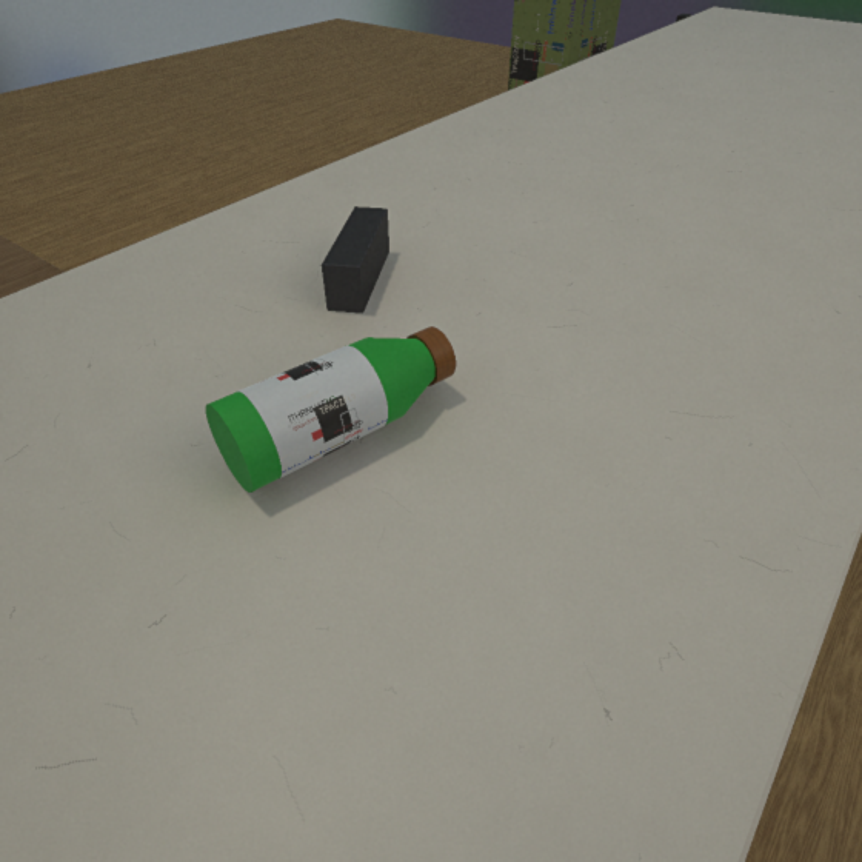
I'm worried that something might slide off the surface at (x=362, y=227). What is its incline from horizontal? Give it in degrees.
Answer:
~0°.
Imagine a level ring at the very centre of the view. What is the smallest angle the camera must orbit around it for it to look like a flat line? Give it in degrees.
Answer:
~42°.
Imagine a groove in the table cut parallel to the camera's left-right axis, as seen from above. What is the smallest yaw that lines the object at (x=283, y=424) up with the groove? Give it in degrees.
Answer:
~38°.
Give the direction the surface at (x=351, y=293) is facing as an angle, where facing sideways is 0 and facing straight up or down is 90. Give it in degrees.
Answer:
~0°.
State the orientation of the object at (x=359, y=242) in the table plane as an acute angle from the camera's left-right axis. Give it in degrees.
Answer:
~81°.
